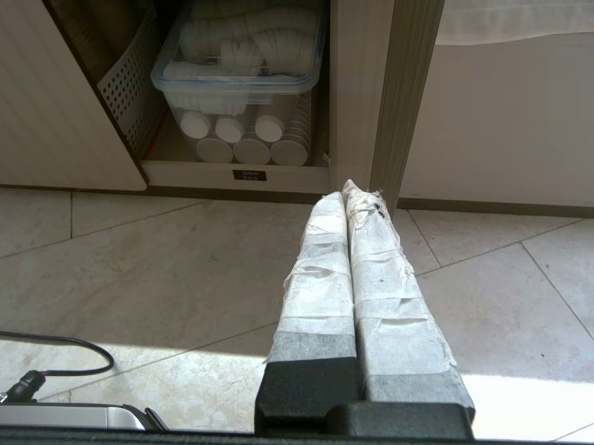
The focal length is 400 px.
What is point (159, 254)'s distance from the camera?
33.40 inches

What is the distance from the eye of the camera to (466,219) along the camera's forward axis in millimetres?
846

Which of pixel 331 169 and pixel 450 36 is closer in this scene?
pixel 450 36

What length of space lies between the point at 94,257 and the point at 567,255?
980 millimetres

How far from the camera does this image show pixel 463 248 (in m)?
0.81

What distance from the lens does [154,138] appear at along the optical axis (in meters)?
0.95

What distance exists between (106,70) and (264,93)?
33.0cm

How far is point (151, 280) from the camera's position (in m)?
0.81

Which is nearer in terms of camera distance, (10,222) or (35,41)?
(35,41)

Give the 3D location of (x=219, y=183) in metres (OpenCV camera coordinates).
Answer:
(-0.167, -0.084, 0.866)

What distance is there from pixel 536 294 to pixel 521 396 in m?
0.20

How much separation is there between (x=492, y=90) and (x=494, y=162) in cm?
16.7

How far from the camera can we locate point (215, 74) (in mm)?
721

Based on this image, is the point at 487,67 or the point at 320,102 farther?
the point at 320,102

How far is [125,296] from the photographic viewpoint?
31.28 inches

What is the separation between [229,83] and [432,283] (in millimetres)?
529

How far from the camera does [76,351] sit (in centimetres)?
73.6

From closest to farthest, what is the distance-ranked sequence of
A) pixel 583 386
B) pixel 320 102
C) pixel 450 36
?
pixel 450 36 < pixel 583 386 < pixel 320 102

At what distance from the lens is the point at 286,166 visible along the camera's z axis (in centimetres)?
80.9

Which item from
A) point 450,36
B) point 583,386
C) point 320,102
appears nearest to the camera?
point 450,36

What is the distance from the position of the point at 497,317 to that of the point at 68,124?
2.825ft

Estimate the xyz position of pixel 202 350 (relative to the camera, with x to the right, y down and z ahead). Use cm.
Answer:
(-17.0, 23.1, 72.3)

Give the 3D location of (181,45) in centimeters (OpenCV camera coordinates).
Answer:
(-22.6, -34.9, 78.9)
